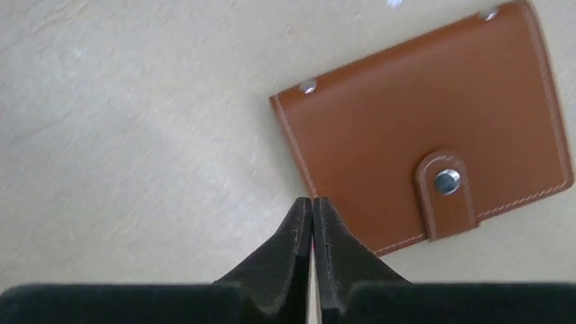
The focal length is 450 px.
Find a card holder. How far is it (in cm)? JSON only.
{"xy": [406, 123], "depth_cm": 17.1}
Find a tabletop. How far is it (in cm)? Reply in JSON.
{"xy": [80, 61], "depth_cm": 17.1}
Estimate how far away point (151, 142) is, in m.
0.182
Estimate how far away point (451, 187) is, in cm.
17.3
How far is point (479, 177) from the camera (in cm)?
17.8
